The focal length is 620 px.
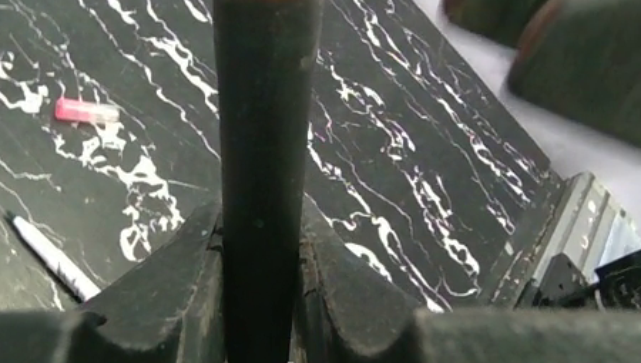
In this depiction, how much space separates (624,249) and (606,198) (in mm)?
69

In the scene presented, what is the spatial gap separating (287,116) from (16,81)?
0.336 meters

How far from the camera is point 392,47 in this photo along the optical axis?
678 mm

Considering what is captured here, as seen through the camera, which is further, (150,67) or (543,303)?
(543,303)

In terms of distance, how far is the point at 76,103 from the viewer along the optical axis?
37.5cm

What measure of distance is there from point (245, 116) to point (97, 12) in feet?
1.292

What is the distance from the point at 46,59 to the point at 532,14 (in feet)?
1.238

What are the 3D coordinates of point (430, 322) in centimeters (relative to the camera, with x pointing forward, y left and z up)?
(3.6, -0.6, -0.8)

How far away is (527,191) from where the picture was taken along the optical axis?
2.302 ft

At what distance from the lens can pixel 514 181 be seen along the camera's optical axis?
699 mm

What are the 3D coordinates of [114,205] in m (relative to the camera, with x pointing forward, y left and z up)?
(0.371, 0.127, -0.015)

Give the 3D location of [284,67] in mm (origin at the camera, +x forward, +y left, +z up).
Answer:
(88, 5, 17)

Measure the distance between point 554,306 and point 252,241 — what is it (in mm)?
542

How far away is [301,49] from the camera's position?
0.088 m

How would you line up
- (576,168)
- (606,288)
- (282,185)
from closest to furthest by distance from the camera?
(282,185) < (606,288) < (576,168)

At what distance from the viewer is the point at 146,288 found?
8.7 cm

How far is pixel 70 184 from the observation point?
359 millimetres

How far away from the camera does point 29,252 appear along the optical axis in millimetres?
325

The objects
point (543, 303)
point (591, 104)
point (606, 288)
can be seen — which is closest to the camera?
point (591, 104)

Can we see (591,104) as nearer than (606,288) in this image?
Yes

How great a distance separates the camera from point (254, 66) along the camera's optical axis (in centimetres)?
8.7

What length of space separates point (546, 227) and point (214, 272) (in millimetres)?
650
